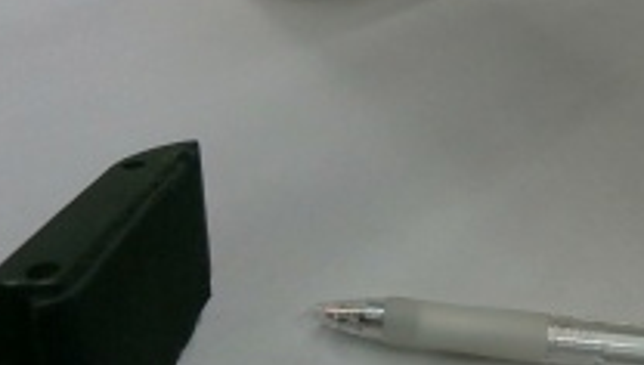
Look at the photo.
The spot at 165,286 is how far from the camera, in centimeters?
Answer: about 8.6 centimeters
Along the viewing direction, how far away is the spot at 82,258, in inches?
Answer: about 2.8 inches
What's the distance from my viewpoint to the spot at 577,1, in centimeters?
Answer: about 26.7 centimeters
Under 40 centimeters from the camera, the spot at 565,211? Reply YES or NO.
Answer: YES
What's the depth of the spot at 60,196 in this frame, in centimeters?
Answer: about 19.2 centimeters
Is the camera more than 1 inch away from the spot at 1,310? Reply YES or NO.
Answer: YES
